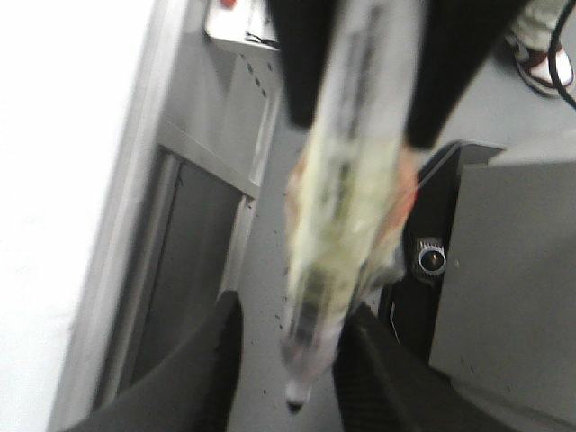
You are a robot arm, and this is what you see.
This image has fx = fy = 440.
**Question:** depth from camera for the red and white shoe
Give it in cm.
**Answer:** roughly 98.1 cm

